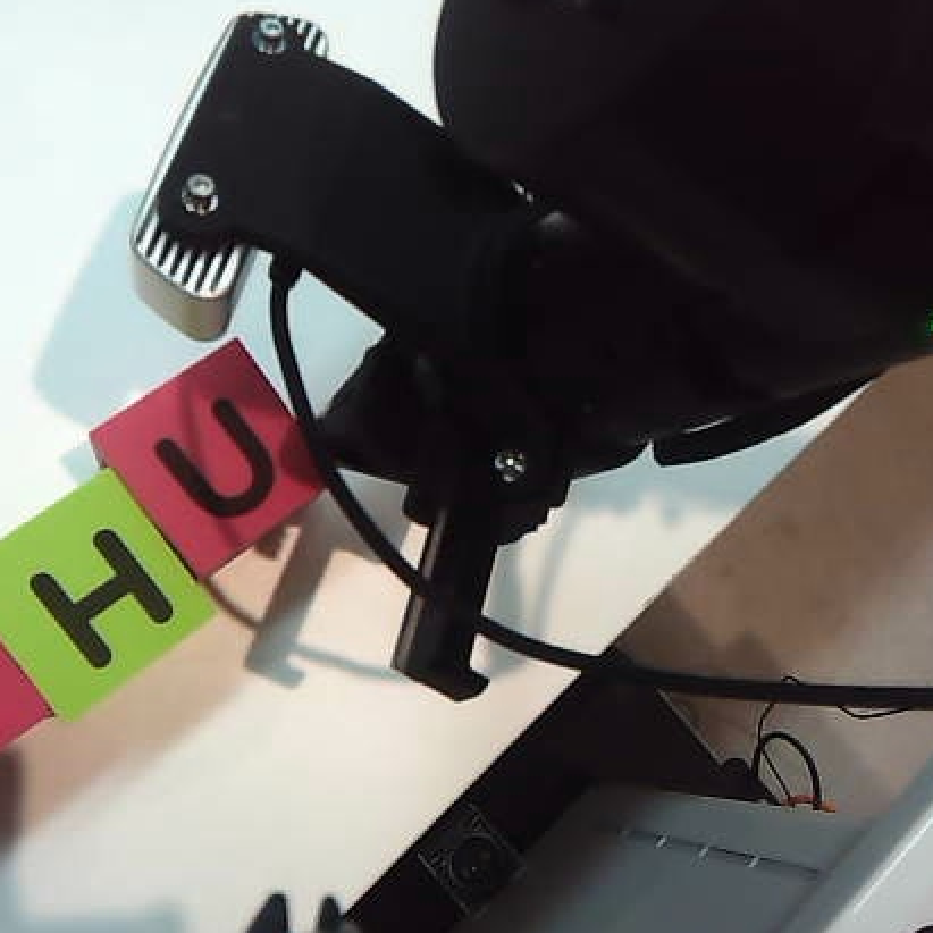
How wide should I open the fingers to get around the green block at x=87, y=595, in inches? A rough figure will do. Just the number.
2

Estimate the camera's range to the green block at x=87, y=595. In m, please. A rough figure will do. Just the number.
0.28

